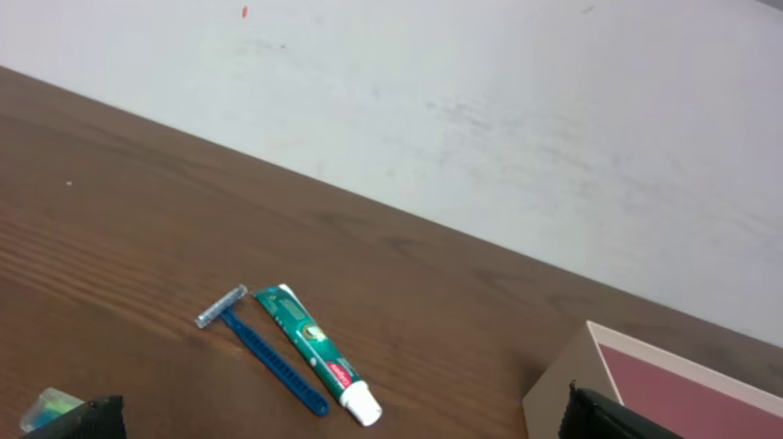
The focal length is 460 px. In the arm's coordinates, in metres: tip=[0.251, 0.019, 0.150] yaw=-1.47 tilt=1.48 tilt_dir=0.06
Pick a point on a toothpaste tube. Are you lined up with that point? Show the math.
Toothpaste tube: pixel (283, 307)
Spot straight below the gripper: below the image
Offset right in the image ≈ 0.011 m
Offset up in the image ≈ 0.222 m
Image right, in the arm's axes = (cos(yaw), sin(yaw)) = (cos(-1.47), sin(-1.47)) = (0.101, -0.995)
Image up, in the arm's axes = (-sin(yaw), cos(yaw)) = (0.995, 0.101)
Move = offset right * image right + offset up * image up = 0.011 * (0.101, -0.995) + 0.222 * (0.995, 0.101) = (0.222, 0.011) m
New position = tip + move = (0.251, 0.019) + (0.222, 0.011) = (0.473, 0.030) m
Length of the move = sqrt(0.222^2 + 0.011^2) = 0.222 m
Lined up (within 0.02 m)? 0.222 >= 0.02, so no
